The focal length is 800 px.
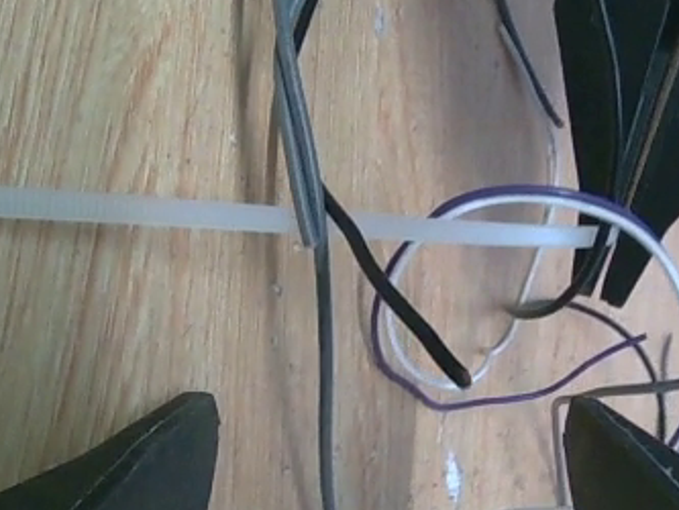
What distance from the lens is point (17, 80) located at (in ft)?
0.432

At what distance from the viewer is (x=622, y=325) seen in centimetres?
33.0

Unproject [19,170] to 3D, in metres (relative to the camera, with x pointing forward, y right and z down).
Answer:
(0.131, -0.050, -0.013)

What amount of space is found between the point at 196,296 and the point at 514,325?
12.7cm

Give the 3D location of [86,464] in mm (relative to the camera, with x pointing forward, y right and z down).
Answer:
(107, -33, 28)

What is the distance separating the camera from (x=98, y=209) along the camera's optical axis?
0.139 m

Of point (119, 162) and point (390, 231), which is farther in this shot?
point (390, 231)

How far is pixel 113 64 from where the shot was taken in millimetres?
145

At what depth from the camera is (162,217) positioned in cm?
15.2

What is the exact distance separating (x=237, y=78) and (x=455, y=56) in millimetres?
85

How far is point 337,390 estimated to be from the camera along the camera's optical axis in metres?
0.189

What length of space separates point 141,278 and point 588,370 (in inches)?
8.06

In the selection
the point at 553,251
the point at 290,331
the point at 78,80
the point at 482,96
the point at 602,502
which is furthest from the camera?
the point at 553,251

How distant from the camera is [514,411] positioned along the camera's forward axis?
10.02 inches

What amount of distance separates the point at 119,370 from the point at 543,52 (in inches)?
7.42

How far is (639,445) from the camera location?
108mm

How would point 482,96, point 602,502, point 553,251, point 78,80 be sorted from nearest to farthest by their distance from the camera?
point 602,502, point 78,80, point 482,96, point 553,251

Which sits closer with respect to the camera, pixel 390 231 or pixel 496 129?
pixel 390 231

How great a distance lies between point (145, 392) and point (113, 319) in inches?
0.60

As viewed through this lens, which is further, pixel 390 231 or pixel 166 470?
pixel 390 231

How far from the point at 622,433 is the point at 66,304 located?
9.2 centimetres

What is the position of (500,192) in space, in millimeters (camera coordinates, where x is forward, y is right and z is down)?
(180, 36, -14)

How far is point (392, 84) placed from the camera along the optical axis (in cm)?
20.8
